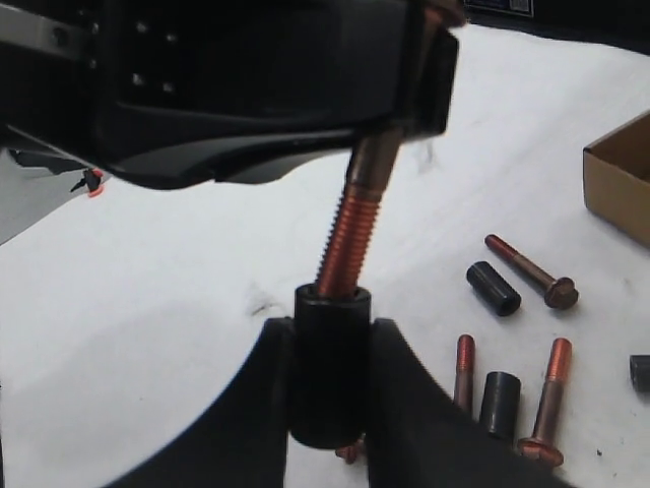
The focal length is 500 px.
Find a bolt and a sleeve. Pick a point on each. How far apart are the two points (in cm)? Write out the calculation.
Bolt: pixel (350, 232), depth ≈ 10.5 cm
Sleeve: pixel (330, 378), depth ≈ 10.4 cm
Difference across the image ≈ 3.1 cm
Depth difference = 10.5 - 10.4 = 0.1 cm
Total distance = √(difference across the image² + depth difference²) = √(3.1² + 0.1²) = 3.1 cm
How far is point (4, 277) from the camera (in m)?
0.526
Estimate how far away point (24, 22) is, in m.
0.106
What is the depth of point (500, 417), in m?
0.251
